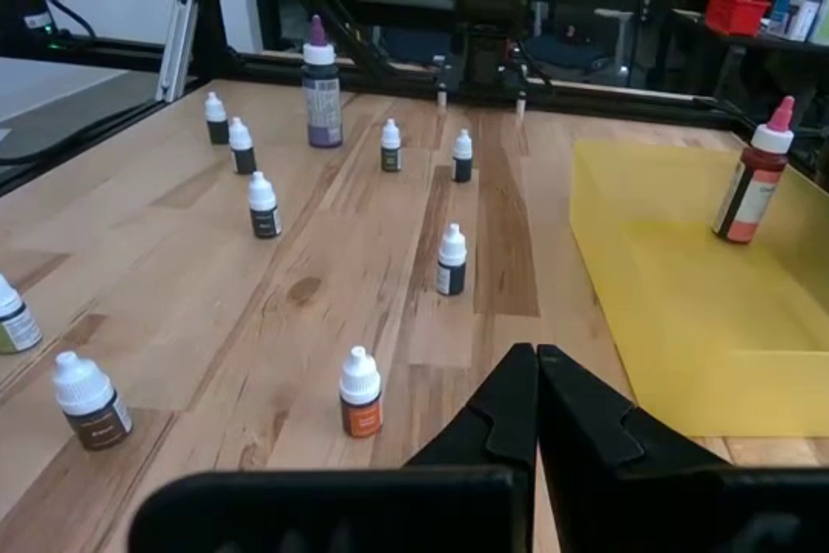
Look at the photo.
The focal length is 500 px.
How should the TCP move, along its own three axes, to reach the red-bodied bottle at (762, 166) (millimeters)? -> 215 to the right, 0 up, 309 forward
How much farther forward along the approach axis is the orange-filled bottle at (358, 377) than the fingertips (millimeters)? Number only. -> 99
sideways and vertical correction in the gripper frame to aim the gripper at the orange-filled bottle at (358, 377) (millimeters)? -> 67 to the left, 65 down
